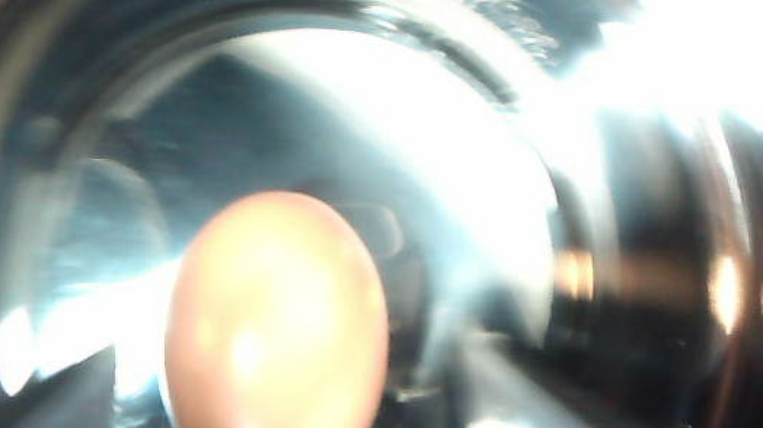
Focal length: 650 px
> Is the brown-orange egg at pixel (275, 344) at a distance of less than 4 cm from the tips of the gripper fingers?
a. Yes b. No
a
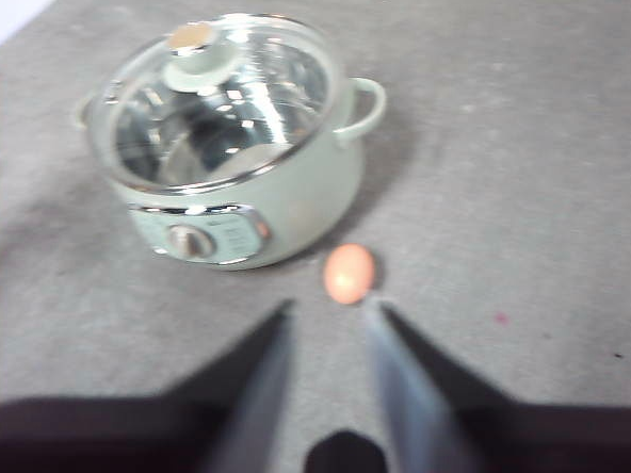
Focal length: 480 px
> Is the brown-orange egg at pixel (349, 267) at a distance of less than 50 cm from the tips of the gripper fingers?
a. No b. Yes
b
